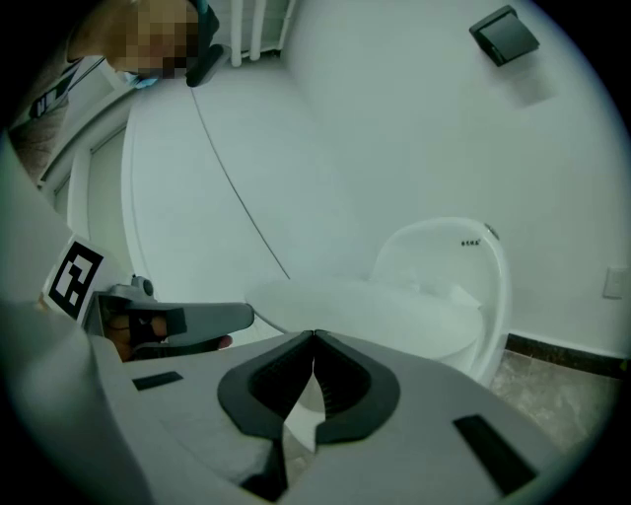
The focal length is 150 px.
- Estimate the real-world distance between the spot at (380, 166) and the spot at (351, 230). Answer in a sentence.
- It comes to 466 mm.
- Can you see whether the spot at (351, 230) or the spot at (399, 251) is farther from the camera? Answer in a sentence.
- The spot at (351, 230), it's more distant.
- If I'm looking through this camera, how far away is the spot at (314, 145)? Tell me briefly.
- 964 mm or so.
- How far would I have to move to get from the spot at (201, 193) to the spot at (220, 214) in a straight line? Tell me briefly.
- About 194 mm, straight-line.
